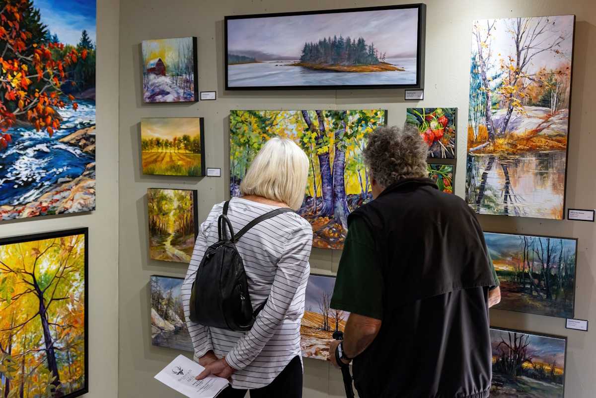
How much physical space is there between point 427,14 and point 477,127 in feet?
2.08

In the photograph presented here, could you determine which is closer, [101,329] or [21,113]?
[21,113]

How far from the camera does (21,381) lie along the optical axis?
254 centimetres

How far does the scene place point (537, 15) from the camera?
7.30ft

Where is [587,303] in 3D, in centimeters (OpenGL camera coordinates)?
(137, -49, -224)

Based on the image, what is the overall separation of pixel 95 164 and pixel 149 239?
563 millimetres

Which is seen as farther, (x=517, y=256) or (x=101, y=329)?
(x=101, y=329)

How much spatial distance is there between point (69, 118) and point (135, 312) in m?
1.30

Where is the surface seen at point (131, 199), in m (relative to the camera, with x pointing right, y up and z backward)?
(-1.09, 0.00, -3.09)

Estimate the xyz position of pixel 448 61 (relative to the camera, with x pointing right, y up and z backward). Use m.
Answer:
(0.76, 0.69, -2.39)

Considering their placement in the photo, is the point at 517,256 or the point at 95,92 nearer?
the point at 517,256

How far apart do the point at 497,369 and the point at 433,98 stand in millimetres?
1404

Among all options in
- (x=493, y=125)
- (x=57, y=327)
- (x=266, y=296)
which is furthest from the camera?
(x=57, y=327)

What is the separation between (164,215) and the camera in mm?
2955

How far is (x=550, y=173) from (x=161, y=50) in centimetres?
225

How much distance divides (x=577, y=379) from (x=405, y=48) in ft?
5.99

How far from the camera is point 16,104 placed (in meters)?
2.43

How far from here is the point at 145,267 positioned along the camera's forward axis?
3.09 meters

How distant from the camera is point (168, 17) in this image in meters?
2.92

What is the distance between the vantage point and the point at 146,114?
3.02m

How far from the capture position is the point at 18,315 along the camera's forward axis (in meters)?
2.51

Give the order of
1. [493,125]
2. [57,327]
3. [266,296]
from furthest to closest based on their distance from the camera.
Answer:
[57,327] > [493,125] > [266,296]

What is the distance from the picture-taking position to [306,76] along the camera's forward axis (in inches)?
103
